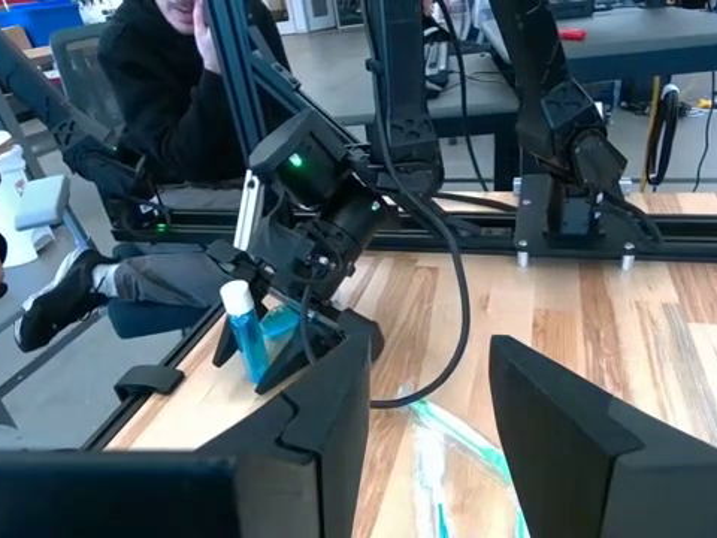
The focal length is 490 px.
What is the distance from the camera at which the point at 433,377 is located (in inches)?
15.87

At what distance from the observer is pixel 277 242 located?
40.6cm

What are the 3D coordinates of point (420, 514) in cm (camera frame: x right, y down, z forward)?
(3.9, 15.5, 30.3)

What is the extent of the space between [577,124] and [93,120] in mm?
606

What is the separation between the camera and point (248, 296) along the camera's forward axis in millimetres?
410

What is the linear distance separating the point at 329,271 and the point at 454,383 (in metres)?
0.140

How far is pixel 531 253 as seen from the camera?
1.711 ft

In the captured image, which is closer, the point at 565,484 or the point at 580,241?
the point at 565,484

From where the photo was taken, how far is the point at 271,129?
1.882 ft

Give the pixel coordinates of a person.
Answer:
(177, 90)

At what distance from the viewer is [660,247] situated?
0.492 m

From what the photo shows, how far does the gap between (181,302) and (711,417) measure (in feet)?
3.470

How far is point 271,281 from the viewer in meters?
0.425

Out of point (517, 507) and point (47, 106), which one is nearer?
point (517, 507)

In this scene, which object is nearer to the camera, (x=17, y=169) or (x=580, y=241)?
(x=580, y=241)

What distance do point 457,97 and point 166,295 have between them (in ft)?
2.552

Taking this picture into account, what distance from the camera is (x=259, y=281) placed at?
43.9cm

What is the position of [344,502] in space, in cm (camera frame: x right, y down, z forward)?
(-0.2, 3.7, 7.6)
